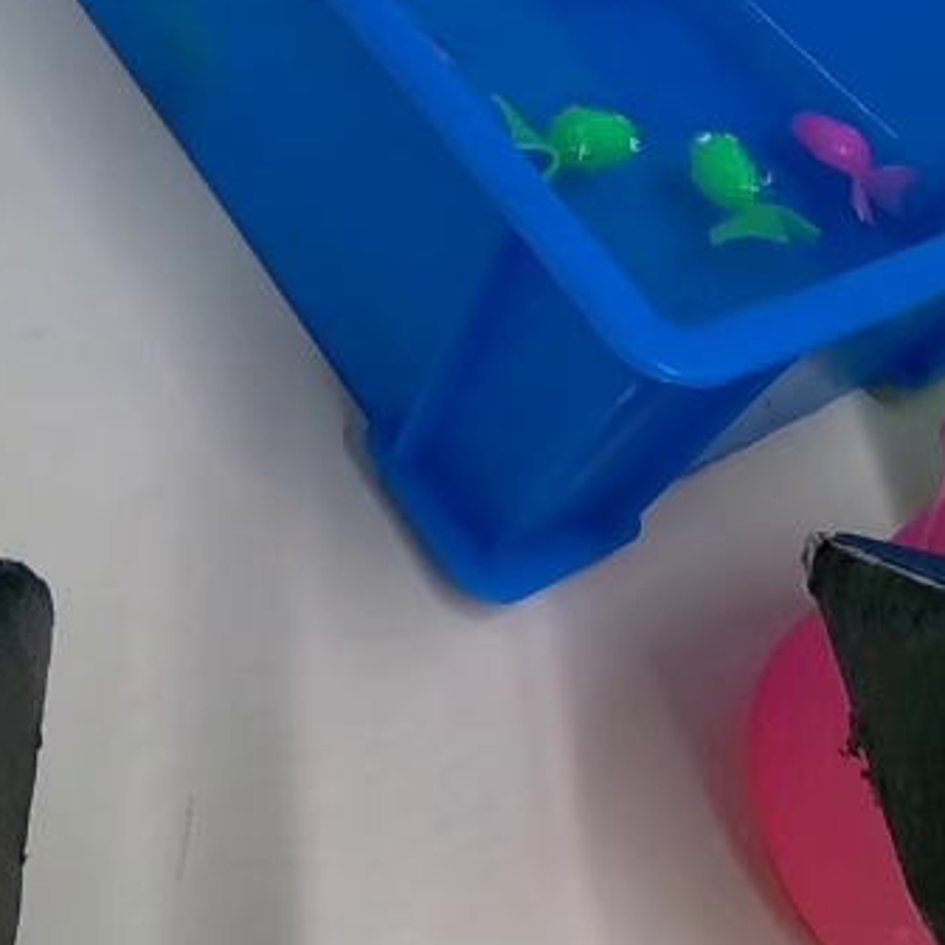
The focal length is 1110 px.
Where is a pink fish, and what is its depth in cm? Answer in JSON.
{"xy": [884, 187], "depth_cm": 31.2}
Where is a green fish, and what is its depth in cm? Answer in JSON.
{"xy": [727, 178], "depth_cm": 29.3}
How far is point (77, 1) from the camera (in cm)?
28.6
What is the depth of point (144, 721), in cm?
19.4
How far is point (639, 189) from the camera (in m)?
0.29
